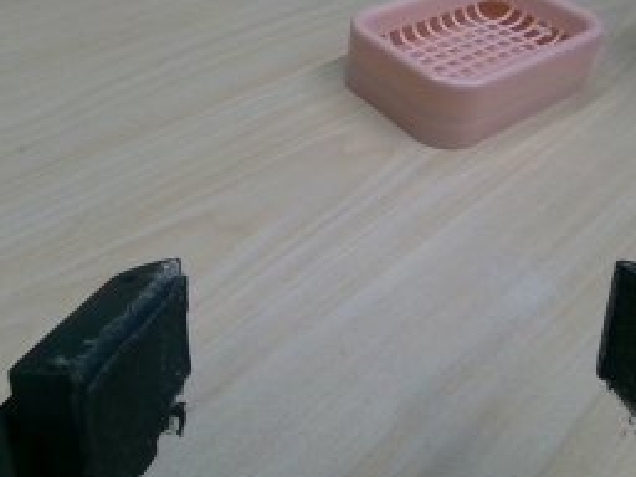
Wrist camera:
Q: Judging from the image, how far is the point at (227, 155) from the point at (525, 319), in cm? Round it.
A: 15
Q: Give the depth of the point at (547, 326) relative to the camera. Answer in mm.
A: 188
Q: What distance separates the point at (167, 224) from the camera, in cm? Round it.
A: 22
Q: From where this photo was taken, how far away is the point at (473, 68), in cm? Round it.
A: 28
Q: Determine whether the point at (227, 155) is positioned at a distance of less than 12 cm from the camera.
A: Nope
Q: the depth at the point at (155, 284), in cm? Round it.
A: 9
